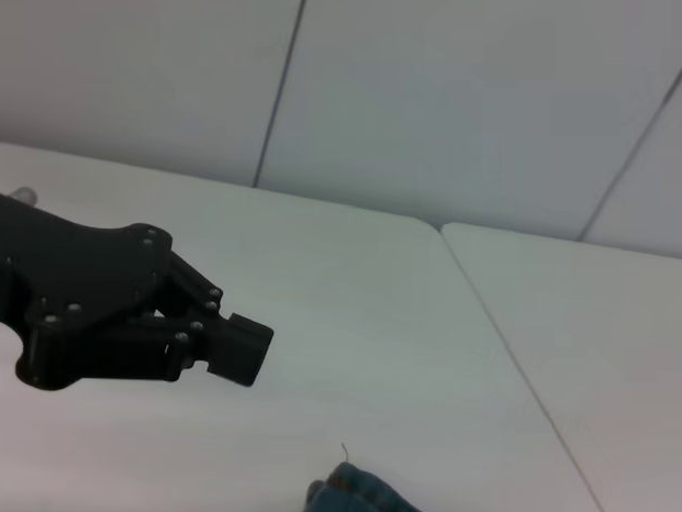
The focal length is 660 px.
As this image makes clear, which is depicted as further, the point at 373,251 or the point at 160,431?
the point at 373,251

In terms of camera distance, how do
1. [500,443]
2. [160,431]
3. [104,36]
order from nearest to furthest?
[160,431] → [500,443] → [104,36]

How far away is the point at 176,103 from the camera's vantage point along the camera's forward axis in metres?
0.603

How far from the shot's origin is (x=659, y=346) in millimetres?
636

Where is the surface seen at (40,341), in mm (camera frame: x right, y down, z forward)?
(-89, 25, 200)

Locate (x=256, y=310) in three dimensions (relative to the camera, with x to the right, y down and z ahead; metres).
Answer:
(-0.063, 0.041, 0.497)

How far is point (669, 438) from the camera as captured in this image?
52.3 cm

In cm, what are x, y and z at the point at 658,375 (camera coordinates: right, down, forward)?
(28.2, 10.6, 59.4)

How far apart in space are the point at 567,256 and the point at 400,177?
8.35 inches

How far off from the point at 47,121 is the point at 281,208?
218 mm

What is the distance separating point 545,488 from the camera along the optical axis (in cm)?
43.9

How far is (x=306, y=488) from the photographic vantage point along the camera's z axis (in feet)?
1.252

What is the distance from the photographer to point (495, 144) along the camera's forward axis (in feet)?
2.230

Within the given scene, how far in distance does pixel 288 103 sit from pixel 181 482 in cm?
37.1

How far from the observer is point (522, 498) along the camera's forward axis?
1.398 feet

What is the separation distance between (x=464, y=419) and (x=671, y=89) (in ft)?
1.394

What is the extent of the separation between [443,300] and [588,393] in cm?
13.9

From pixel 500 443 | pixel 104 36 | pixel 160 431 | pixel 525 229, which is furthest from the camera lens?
pixel 525 229

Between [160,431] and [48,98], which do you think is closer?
[160,431]

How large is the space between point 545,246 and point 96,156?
47.6cm

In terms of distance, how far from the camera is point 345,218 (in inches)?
25.76

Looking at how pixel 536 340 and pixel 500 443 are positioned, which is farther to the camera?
pixel 536 340

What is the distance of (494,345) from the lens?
21.86 inches
